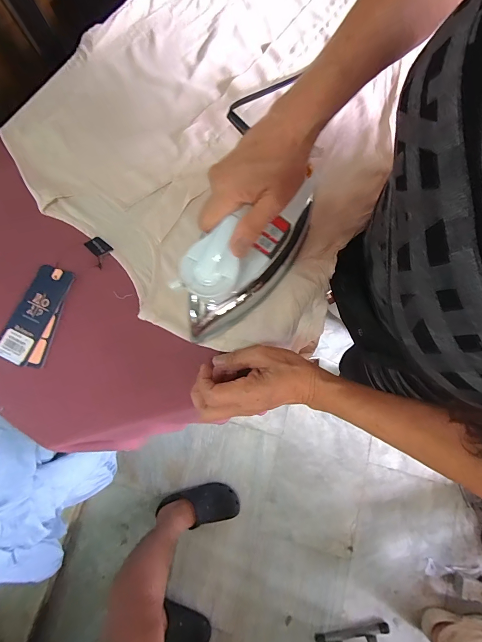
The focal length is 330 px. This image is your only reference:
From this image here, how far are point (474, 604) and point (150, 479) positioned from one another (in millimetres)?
1077

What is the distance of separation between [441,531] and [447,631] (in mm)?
239

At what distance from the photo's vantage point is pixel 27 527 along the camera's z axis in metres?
0.581

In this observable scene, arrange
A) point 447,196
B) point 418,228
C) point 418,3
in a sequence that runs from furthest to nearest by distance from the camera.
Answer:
point 418,3 → point 418,228 → point 447,196

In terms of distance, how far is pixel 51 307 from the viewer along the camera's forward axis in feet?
1.333

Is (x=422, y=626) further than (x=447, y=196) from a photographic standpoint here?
Yes

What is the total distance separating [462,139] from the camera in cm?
16.1

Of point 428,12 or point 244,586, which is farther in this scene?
point 244,586

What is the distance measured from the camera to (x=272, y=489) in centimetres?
110.8

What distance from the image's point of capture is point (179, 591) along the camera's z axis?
108.2cm

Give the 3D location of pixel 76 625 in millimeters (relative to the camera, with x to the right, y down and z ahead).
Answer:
(-523, 975, 1121)

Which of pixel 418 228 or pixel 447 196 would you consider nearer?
pixel 447 196

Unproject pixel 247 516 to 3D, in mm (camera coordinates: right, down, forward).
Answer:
(27, 633, 1083)

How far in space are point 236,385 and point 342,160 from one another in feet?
1.042

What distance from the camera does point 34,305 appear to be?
0.407 metres

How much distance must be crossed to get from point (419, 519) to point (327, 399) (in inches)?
40.45

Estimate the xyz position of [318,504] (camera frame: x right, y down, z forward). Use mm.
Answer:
(257, 594, 1069)

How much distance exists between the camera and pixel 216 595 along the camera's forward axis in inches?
41.75

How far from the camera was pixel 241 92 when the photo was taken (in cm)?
43.4

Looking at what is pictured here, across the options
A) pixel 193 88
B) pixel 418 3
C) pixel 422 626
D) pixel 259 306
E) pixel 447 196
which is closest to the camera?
pixel 447 196

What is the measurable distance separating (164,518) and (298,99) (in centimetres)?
110.3

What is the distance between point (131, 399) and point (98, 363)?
0.059m

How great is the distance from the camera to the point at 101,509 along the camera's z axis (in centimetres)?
115.0
